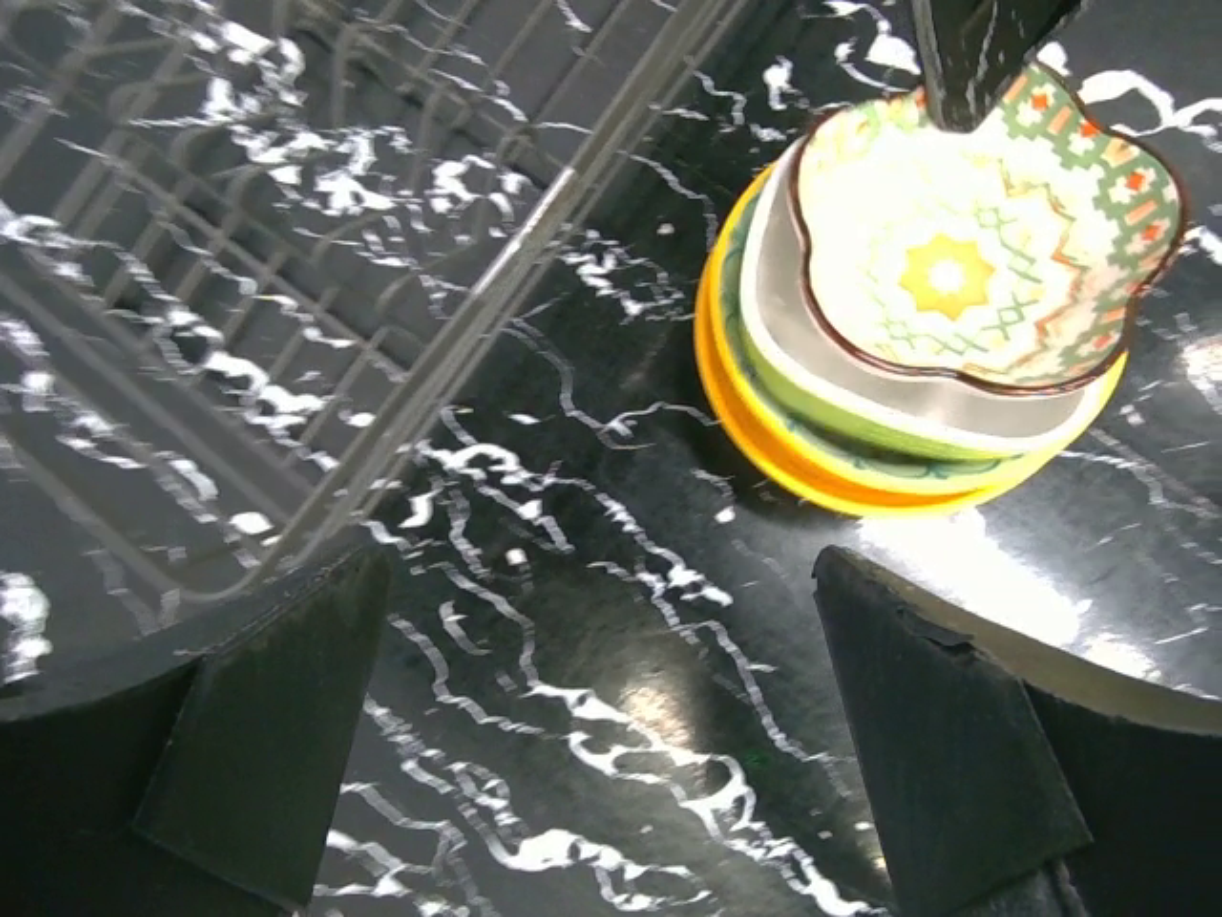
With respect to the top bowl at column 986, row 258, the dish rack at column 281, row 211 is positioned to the left in the frame.
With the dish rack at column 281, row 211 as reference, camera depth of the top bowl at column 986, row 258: closer.
